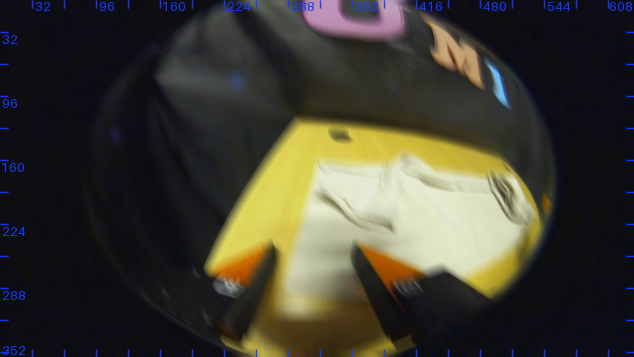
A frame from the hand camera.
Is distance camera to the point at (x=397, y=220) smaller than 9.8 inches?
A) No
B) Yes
B
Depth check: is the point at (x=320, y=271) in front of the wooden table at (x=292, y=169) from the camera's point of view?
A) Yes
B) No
A
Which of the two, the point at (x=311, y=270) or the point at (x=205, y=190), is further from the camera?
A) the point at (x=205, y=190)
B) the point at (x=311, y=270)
A
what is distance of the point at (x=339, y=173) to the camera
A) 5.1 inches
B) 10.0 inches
B
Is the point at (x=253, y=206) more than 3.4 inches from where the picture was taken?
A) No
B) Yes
B
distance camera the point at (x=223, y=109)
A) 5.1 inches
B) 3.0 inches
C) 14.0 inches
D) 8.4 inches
C
